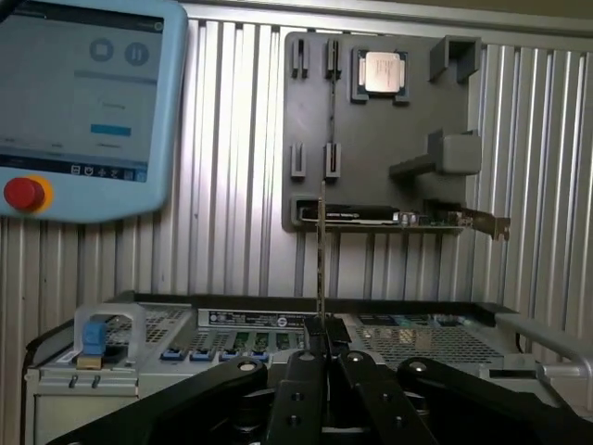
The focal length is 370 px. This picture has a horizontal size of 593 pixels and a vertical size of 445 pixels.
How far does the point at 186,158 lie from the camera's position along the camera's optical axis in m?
0.40

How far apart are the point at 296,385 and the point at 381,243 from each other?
0.34 meters

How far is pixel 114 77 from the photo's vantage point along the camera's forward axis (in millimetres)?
356

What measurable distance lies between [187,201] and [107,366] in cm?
19.9

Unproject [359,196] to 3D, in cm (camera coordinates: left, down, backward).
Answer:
(-7.0, -3.4, -40.1)

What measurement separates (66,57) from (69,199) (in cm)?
14.0

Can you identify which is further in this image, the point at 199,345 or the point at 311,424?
the point at 199,345

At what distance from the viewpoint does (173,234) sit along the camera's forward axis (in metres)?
0.40

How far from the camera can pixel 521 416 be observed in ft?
0.26

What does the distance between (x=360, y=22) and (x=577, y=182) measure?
316mm

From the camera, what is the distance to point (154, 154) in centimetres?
35.6

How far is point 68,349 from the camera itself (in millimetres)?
260

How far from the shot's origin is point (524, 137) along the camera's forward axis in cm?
42.2

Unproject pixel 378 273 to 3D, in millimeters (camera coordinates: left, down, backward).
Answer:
(-94, 54, -416)

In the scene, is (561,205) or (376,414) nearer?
(376,414)

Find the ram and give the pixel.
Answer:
(321, 250)

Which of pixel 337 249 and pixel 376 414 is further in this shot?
pixel 337 249

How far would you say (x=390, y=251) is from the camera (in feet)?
1.37
